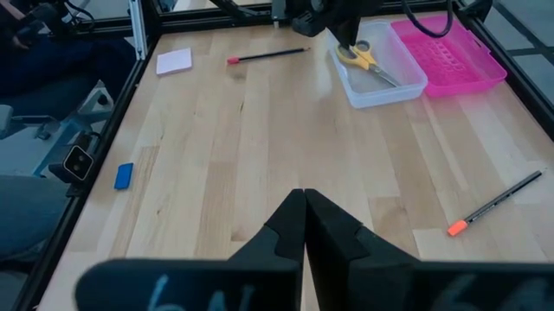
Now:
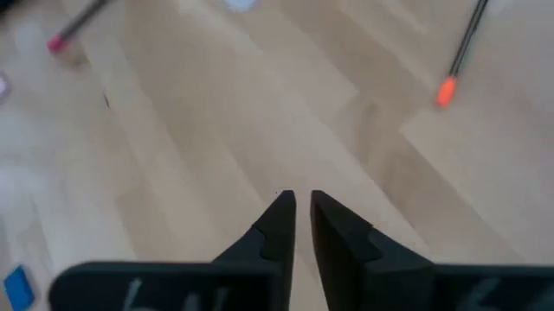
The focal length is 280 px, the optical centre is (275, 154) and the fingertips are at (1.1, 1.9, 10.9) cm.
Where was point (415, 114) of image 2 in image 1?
[429, 229]
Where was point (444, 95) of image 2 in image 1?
[454, 228]
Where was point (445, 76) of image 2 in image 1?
[461, 219]
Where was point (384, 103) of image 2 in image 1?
[412, 211]
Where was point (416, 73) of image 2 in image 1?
[444, 206]
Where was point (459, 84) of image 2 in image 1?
[468, 229]
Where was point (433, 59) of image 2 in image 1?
[459, 205]
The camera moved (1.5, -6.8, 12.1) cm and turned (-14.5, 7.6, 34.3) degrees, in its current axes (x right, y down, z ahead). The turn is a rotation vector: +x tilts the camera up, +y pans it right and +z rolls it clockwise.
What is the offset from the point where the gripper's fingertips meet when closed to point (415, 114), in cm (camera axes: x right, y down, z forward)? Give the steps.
Match in image 1: (429, 229)
Lens distortion: small
With the camera's turn undone = (429, 229) rotated by (14.5, -7.6, -34.3) degrees = (380, 75)
Parallax in y = 75 − 114 = -39 px
Pixels from centre = 75 − 154 = -79 px
Depth = (focal length × move down − pixels from centre × move ahead) / parallax = (280 × (-6.8) − (-79) × 12.1) / (-39) = (-1904 − (-955.9)) / (-39) = -948.1 / (-39) = 24.3 cm
Right of the camera = (x − centre x) × depth / focal length = (415 − 275) × 24.3 / 280 = 12.2 cm
Down from the camera = (y − centre y) × depth / focal length = (114 − 154) × 24.3 / 280 = -3.5 cm
Offset = (right, down, depth) − fingertips = (12.2, -3.5, 24.3) − (1.1, 1.9, 10.9) = (11.1, -5.4, 13.4) cm
Would closing now pinch that exact spot? no
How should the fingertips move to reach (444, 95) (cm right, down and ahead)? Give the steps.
Match in image 1: (454, 228)
Lens distortion: small
With the camera's turn undone = (454, 228) rotated by (14.5, -7.6, -34.3) degrees = (399, 62)
Parallax in x = 399 − 444 = -45 px
Pixels from centre = 399 − 275 = 124 px
Depth = (focal length × move right − pixels from centre × move ahead) / parallax = (280 × 1.5 − 124 × 12.1) / (-45) = (420 − 1500.4) / (-45) = -1080.4 / (-45) = 24.0 cm
Right of the camera ≈ 14.6 cm
Down from the camera ≈ -5.2 cm
Offset = (right, down, depth) − fingertips = (14.6, -5.2, 24.0) − (1.1, 1.9, 10.9) = (13.5, -7.1, 13.1) cm
Would closing now pinch that exact spot? no
